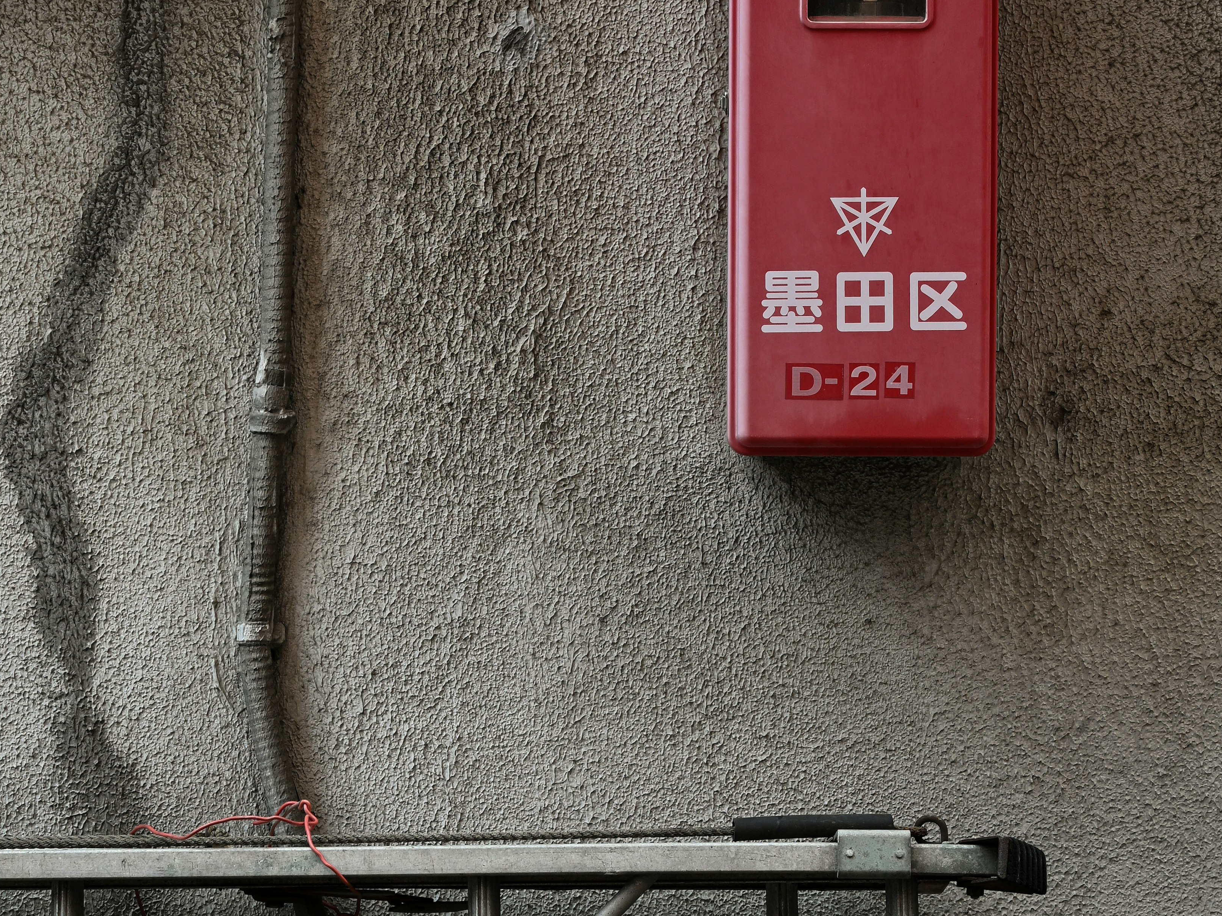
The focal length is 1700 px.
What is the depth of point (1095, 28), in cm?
150.7
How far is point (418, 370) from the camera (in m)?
1.513
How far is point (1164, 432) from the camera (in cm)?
149.4
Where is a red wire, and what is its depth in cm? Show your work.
Position in the image: (271, 824)
Endpoints: (135, 826), (361, 899)
Size in the image = √((361 - 135)² + (899 - 826)²) = 237 px
Real size ≈ 20.0 cm
Distance from the camera = focal length × real size / size in the image = 1700 × 20.0 / 237 = 143.5 cm
